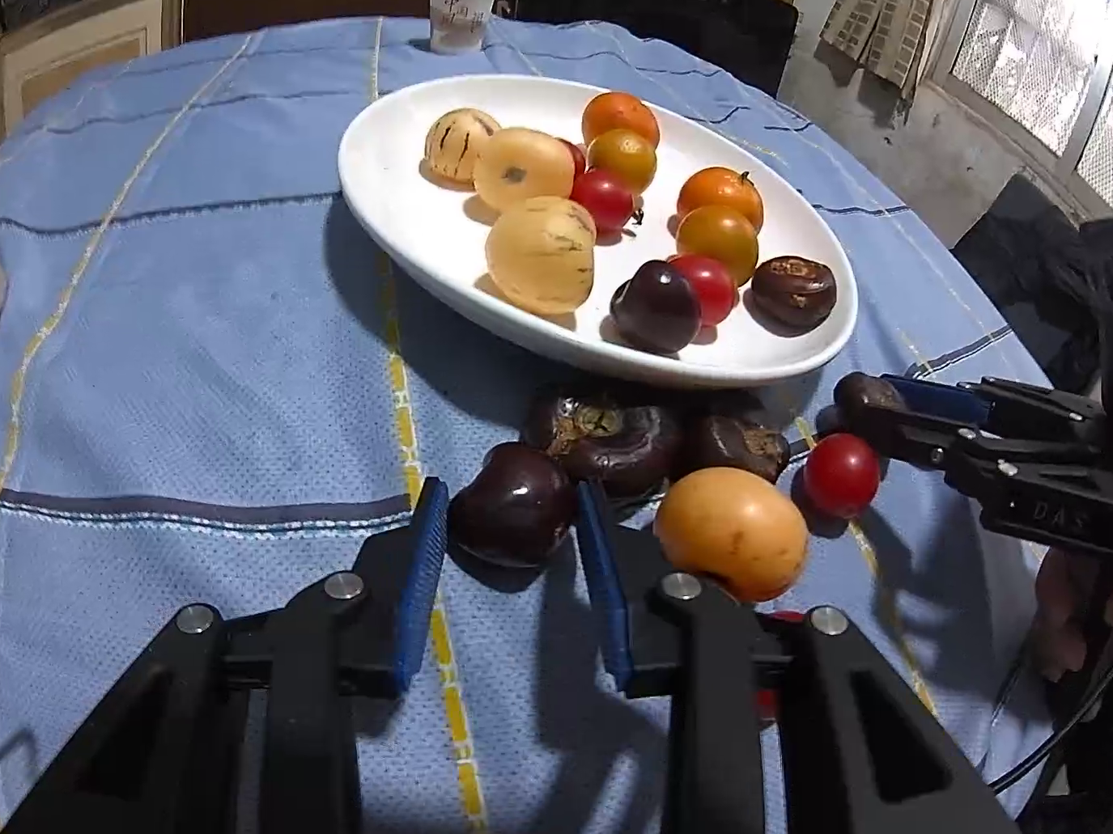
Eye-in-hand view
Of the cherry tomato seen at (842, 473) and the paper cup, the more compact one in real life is the cherry tomato.
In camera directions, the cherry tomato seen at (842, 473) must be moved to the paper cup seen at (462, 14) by 16 centimeters left, 38 centimeters up and 26 centimeters forward.
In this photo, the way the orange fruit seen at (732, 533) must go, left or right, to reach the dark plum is left.
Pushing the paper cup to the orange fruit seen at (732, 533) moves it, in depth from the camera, closer
